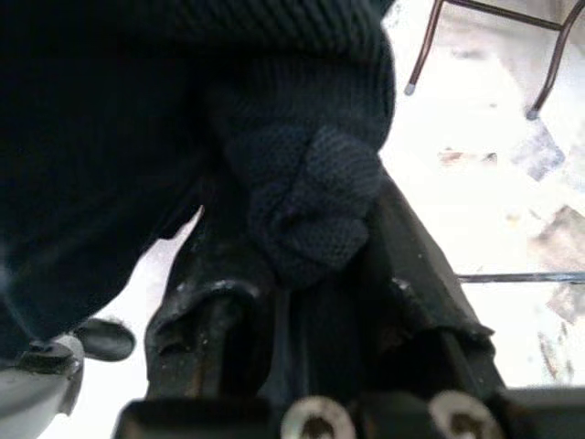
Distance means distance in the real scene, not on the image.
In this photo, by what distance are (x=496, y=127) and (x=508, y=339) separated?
21.47 inches

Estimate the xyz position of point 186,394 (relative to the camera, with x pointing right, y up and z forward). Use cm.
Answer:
(-1.9, -3.3, 6.7)

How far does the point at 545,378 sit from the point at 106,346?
3.205ft

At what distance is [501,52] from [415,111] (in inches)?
14.20

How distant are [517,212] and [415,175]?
299mm

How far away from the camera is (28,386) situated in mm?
341

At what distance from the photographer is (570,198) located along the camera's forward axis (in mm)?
1005

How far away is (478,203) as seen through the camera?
0.934m

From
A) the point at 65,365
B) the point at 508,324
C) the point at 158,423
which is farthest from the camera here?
the point at 508,324

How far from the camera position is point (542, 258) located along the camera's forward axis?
0.946 m

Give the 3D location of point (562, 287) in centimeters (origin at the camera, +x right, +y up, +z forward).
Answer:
(69.0, -18.8, 94.6)

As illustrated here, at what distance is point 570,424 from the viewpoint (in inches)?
2.35

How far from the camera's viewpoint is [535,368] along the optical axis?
884 mm

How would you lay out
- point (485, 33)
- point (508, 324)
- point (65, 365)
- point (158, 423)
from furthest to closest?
point (485, 33) > point (508, 324) > point (65, 365) > point (158, 423)

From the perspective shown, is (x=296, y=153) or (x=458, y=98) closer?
(x=296, y=153)

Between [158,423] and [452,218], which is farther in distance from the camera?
[452,218]

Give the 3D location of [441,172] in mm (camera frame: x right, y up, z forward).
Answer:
(370, 105, 927)

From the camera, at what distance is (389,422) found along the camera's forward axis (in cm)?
5.8

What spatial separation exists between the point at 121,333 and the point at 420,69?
2.914ft

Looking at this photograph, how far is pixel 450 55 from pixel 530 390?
3.695 feet

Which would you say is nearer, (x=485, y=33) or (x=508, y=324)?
(x=508, y=324)

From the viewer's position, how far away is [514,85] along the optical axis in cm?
103.9

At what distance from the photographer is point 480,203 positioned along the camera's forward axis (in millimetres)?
935
